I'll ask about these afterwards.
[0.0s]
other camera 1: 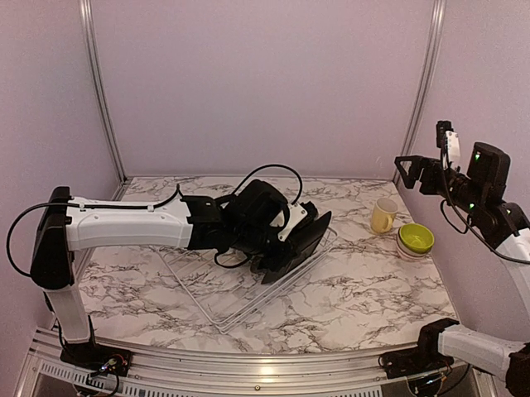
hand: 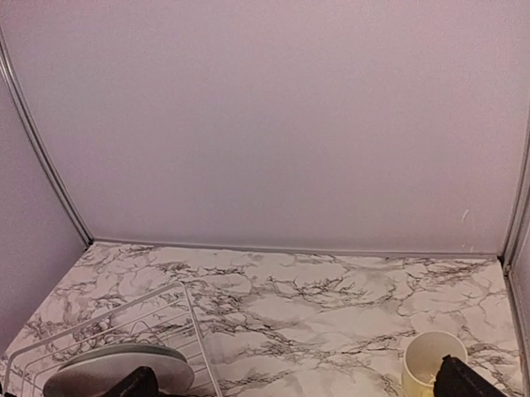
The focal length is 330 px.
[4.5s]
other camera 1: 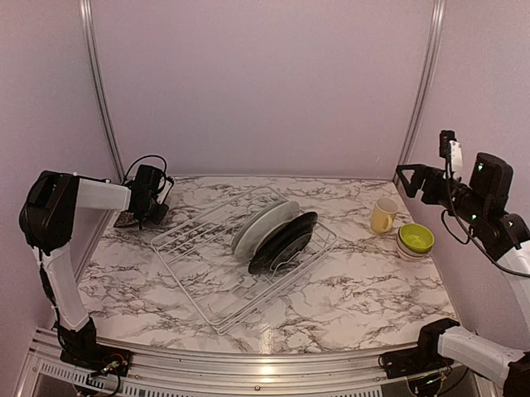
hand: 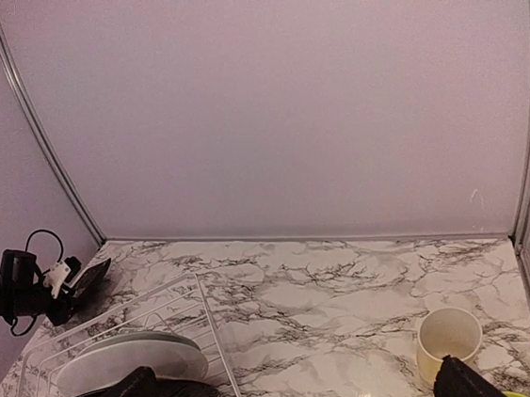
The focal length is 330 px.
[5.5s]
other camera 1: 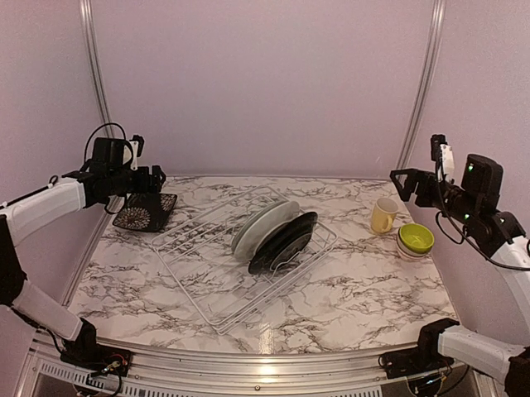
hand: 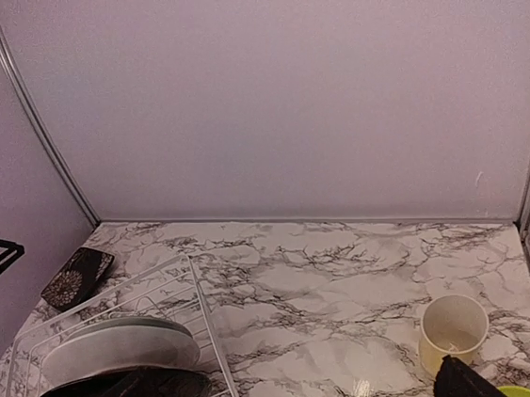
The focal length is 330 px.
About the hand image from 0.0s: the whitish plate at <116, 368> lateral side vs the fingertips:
Left.
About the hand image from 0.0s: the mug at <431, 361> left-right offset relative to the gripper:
7.6in to the right.
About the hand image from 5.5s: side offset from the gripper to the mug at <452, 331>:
8.2in to the right.
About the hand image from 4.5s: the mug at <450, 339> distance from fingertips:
14.7in.
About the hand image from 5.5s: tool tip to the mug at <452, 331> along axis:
8.2in.
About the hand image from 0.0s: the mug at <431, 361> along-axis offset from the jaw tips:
8.1in.
